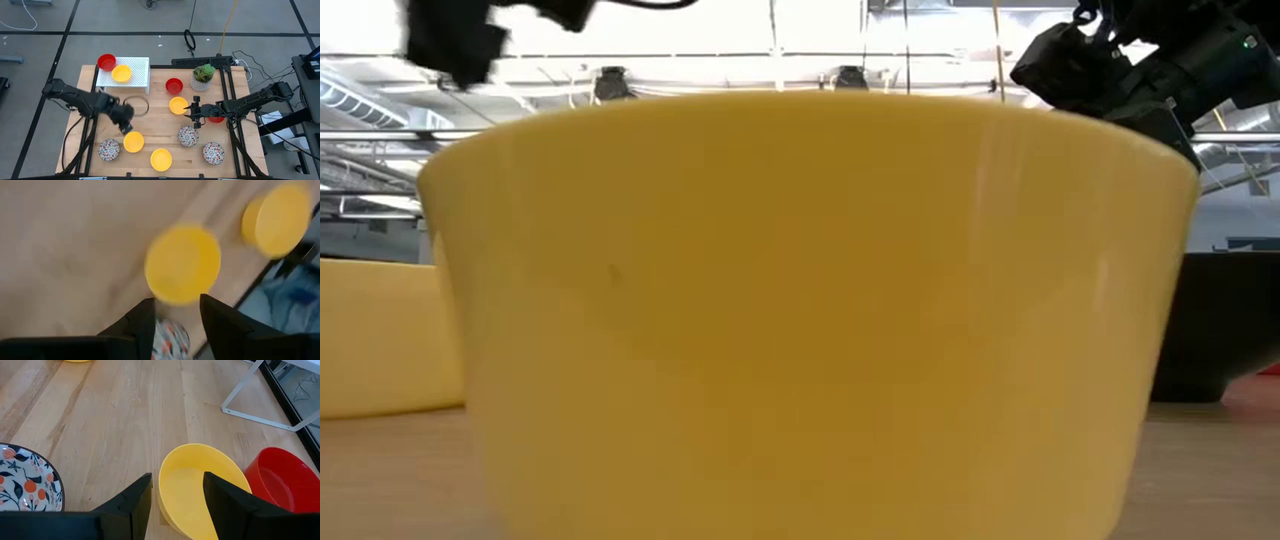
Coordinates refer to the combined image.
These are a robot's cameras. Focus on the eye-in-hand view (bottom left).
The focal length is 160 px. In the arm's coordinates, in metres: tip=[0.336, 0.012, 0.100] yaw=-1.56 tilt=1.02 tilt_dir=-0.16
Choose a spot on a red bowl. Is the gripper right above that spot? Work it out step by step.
Red bowl: at (278, 480)
Spot straight below the gripper: (146, 516)
Error right in the image ≈ 0.236 m
Error up in the image ≈ 0.076 m
Image right, in the arm's axes = (cos(yaw), sin(yaw)) = (cos(-1.56), sin(-1.56)) = (0.011, -1.000)
Image up, in the arm's axes = (-sin(yaw), cos(yaw)) = (1.000, 0.011)
Move = error right × image right + error up × image up = 0.236 × (0.011, -1.000) + 0.076 × (1.000, 0.011) = (0.079, -0.235) m
New position = tip + move = (0.336, 0.012) + (0.079, -0.235) = (0.415, -0.223) m
Distance to move = √(0.079² + (-0.235)²) = 0.248 m
Lined up (within 0.02 m)? 0.248 ≥ 0.02, so no
